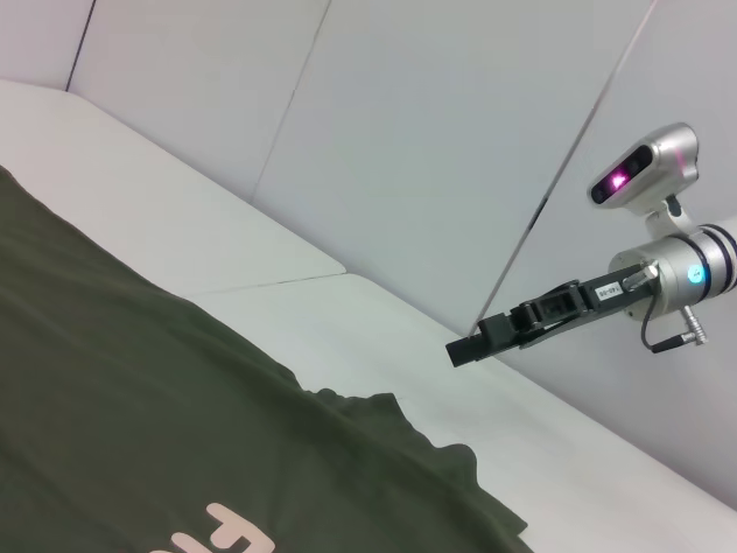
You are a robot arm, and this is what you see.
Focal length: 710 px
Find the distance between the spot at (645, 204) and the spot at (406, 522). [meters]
about 0.342 meters

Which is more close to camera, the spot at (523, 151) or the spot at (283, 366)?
the spot at (283, 366)

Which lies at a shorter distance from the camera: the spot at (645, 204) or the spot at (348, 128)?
the spot at (645, 204)

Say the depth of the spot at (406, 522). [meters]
about 0.471 meters

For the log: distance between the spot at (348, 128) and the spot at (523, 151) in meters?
about 0.231 meters

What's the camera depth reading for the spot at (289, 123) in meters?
about 0.959 meters

